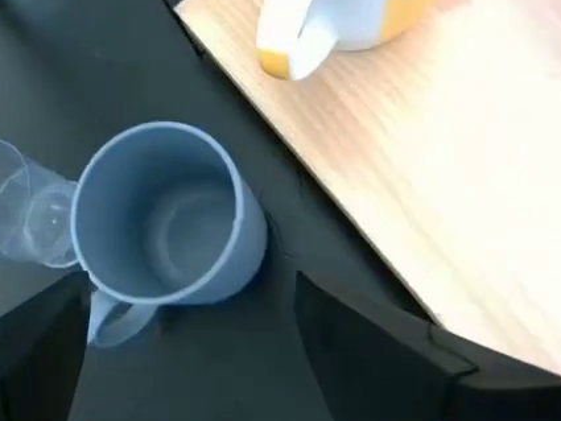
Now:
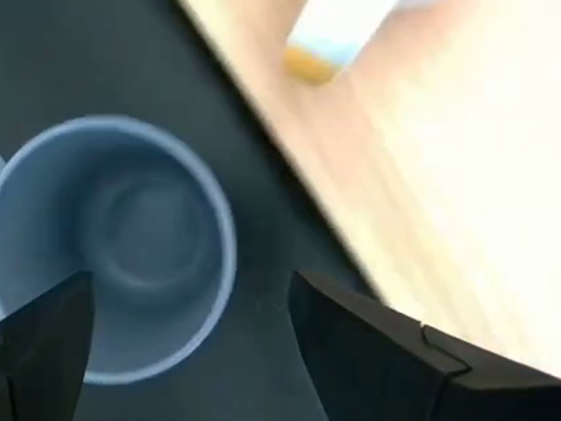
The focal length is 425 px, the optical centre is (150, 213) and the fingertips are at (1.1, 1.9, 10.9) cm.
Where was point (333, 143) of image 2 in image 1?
[331, 139]
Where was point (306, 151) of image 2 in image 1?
[308, 144]
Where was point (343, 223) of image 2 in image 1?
[348, 203]
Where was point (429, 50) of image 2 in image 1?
[403, 73]
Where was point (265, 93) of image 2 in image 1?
[276, 108]
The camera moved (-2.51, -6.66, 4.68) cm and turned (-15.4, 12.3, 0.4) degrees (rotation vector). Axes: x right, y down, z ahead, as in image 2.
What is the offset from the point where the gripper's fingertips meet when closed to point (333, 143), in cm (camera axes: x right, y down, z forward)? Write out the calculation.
Same point in image 1: (331, 139)
Lens distortion: small
Corrected for the turn = (331, 139) rotated by (15.4, -12.3, -0.4) degrees = (240, 21)
Shift in y = 21 − 143 = -122 px
Pixels from centre = 21 − 213 = -192 px
Depth = (focal length × move down − pixels from centre × move ahead) / shift = (425 × (-6.66) − (-192) × 4.68) / (-122) = (-2830.5 − (-898.56)) / (-122) = -1931.94 / (-122) = 15.8 cm
Right of the camera = (x − centre x) × depth / focal length = (333 − 150) × 15.8 / 425 = 6.8 cm
Down from the camera = (y − centre y) × depth / focal length = (143 − 213) × 15.8 / 425 = -2.6 cm
From the fingertips = (right, down, depth) − fingertips = (6.8, -2.6, 15.8) − (1.1, 1.9, 10.9) = (5.7, -4.5, 4.9) cm
Between the fingers? no
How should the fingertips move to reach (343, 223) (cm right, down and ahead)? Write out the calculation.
Same point in image 1: (348, 203)
Lens distortion: small
Corrected for the turn = (348, 203) rotated by (15.4, -12.3, -0.4) degrees = (251, 89)
Shift in y = 89 − 223 = -134 px
Pixels from centre = 89 − 213 = -124 px
Depth = (focal length × move down − pixels from centre × move ahead) / shift = (425 × (-6.66) − (-124) × 4.68) / (-134) = (-2830.5 − (-580.32)) / (-134) = -2250.18 / (-134) = 16.8 cm
Right of the camera = (x − centre x) × depth / focal length = (343 − 150) × 16.8 / 425 = 7.6 cm
Down from the camera = (y − centre y) × depth / focal length = (223 − 213) × 16.8 / 425 = 0.4 cm
From the fingertips = (right, down, depth) − fingertips = (7.6, 0.4, 16.8) − (1.1, 1.9, 10.9) = (6.5, -1.5, 5.9) cm
Between the fingers? no
